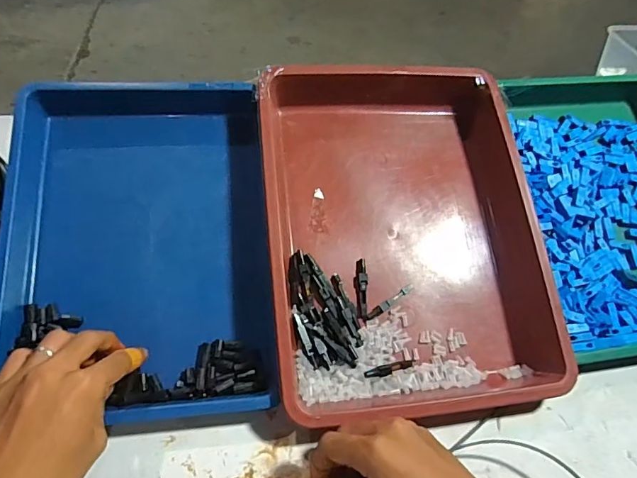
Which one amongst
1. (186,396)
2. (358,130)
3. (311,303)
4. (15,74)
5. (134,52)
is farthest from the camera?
(134,52)

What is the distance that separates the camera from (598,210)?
0.52 metres

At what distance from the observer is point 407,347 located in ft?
1.48

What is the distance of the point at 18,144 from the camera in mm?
425

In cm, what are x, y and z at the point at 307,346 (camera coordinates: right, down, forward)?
(-1.1, 9.8, 42.6)

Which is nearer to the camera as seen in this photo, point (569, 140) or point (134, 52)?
point (569, 140)

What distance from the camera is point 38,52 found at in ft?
6.89

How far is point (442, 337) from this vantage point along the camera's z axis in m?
0.46

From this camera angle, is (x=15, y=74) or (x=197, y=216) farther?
(x=15, y=74)

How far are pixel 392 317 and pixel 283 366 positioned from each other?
129 mm

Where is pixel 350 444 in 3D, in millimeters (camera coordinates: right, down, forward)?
(22, 145, 331)

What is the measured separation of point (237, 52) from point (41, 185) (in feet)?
6.94

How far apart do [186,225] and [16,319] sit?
0.541 feet

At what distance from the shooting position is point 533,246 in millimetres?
458

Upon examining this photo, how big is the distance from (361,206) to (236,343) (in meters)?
0.19

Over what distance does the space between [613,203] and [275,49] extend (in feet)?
7.08

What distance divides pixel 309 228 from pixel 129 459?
25.8cm

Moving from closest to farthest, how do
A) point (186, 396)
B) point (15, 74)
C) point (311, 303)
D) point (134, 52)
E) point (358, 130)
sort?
1. point (186, 396)
2. point (311, 303)
3. point (358, 130)
4. point (15, 74)
5. point (134, 52)

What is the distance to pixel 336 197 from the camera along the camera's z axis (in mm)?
495

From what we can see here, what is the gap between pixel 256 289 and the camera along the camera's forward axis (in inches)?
18.00

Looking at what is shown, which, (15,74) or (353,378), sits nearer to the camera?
(353,378)

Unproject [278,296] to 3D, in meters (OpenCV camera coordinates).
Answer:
(-0.035, 0.050, 0.399)

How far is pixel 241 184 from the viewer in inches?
18.87
